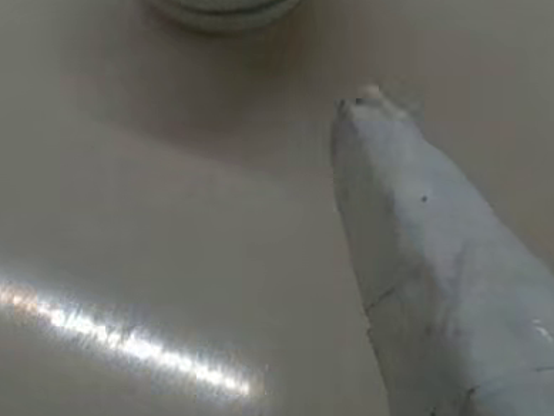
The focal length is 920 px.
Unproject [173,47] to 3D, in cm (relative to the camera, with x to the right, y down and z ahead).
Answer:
(-2.9, -4.4, 25.5)

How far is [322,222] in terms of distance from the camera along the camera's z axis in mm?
237

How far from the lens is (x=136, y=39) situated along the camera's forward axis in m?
0.255

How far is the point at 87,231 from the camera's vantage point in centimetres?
22.5

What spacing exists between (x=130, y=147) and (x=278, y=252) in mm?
46

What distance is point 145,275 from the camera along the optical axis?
22.3cm

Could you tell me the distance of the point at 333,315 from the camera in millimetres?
226

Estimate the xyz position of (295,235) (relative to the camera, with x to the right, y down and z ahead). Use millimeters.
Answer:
(3, 7, 234)

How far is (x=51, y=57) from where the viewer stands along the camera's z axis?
0.248m

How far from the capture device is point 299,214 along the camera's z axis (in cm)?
23.7

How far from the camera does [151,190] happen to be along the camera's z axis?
0.234 metres

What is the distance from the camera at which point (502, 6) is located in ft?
0.911

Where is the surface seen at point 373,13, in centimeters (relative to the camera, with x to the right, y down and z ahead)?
(2.5, -5.4, 27.0)
